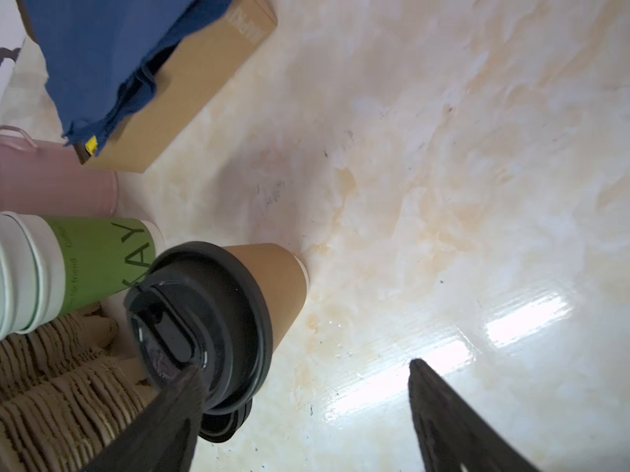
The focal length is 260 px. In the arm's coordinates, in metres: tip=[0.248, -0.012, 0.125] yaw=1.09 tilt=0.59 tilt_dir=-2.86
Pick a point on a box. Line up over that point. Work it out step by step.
Box: at (214, 51)
Spot straight below the gripper: (372, 291)
Gap right in the image: about -0.116 m
Gap up in the image: about 0.171 m
Image right, in the arm's axes = (cos(yaw), sin(yaw)) = (cos(1.09), sin(1.09)) = (0.462, 0.887)
Image up, in the arm's axes = (-sin(yaw), cos(yaw)) = (-0.887, 0.462)
Move = gap right * image right + gap up * image up = -0.116 * (0.462, 0.887) + 0.171 * (-0.887, 0.462) = (-0.205, -0.024) m
New position = tip + move = (0.248, -0.012) + (-0.205, -0.024) = (0.043, -0.036) m
Distance to move = sqrt((-0.205)^2 + (-0.024)^2) = 0.206 m
Already lined up (within 0.02 m)? 0.206 >= 0.02, so no
